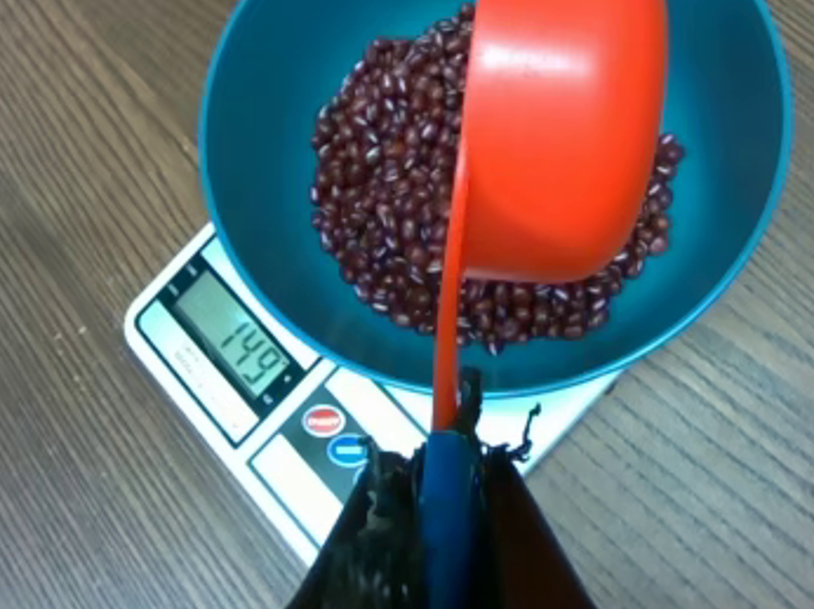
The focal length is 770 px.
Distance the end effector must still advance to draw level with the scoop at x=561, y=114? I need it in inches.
2.1 inches
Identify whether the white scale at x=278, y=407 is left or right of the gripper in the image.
left
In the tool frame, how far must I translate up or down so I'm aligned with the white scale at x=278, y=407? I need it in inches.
down 4.3 inches
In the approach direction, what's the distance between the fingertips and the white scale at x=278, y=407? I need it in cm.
15.3 centimetres
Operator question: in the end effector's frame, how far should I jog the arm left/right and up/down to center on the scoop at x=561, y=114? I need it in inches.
right 0.6 inches; up 1.3 inches
